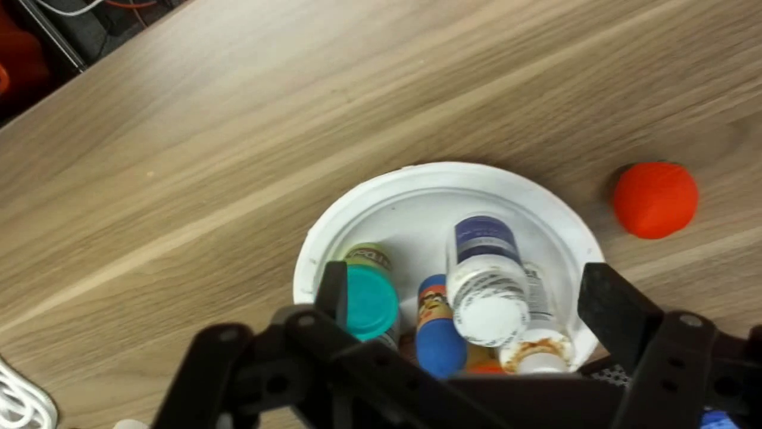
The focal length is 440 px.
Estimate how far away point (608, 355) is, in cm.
33.4
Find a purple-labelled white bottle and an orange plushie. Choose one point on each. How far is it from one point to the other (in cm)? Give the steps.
Purple-labelled white bottle: pixel (484, 238), depth: about 26.0 cm
Orange plushie: pixel (655, 200), depth: about 24.2 cm
Difference in the image plane: about 9.3 cm
Depth difference = 26.0 - 24.2 = 1.8 cm
Straight-line distance = sqrt(difference in the image plane^2 + depth difference^2) = sqrt(9.3^2 + 1.8^2) = 9.5 cm
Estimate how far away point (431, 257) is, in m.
0.314
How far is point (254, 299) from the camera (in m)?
0.348
